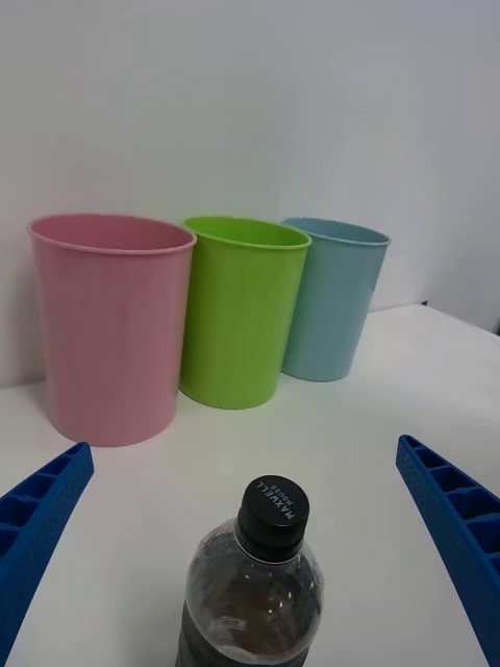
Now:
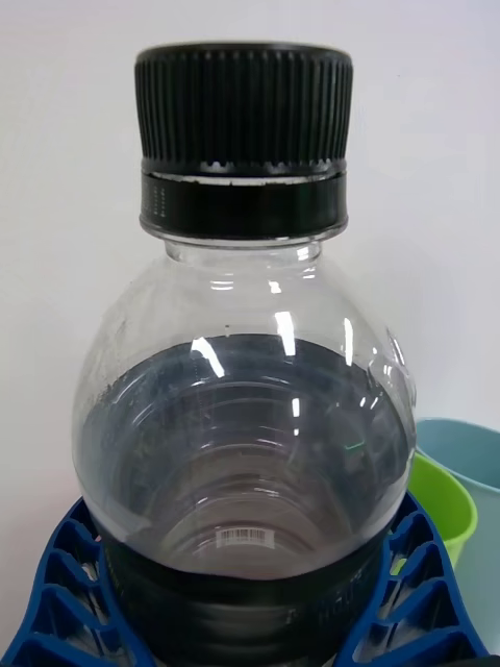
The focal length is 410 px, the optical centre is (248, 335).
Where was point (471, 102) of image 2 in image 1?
out of view
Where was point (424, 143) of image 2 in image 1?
out of view
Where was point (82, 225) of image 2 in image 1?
out of view
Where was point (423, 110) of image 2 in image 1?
out of view
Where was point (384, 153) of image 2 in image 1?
out of view
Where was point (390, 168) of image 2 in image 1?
out of view
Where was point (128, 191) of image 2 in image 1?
out of view
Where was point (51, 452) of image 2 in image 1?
out of view
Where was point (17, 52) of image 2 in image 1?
out of view
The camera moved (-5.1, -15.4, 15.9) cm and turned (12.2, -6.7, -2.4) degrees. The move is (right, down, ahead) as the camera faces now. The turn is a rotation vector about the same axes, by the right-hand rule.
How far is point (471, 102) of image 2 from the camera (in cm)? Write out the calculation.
In image 1: out of view, so can't triangulate
Depth by eye ≈ 41.9 cm
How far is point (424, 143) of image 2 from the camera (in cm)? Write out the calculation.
In image 1: out of view, so can't triangulate
Depth by eye ≈ 40.8 cm
